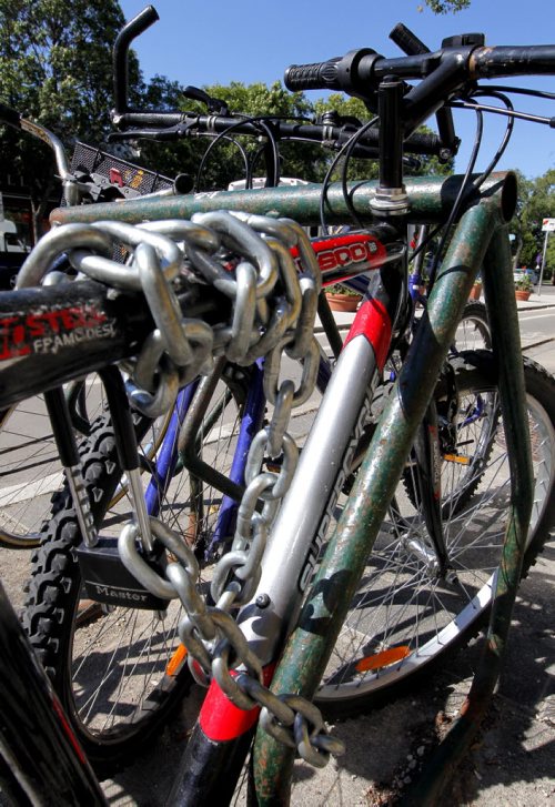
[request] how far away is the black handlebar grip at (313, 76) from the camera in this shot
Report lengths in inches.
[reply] 38 inches
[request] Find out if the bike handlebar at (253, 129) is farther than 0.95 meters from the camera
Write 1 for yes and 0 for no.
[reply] 1
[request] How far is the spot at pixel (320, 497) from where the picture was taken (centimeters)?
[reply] 76 centimeters
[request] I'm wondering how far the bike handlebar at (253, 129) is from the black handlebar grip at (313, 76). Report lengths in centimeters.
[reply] 35 centimeters
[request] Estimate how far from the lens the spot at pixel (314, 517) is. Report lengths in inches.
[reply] 30 inches
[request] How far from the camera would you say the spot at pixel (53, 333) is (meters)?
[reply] 0.49 meters
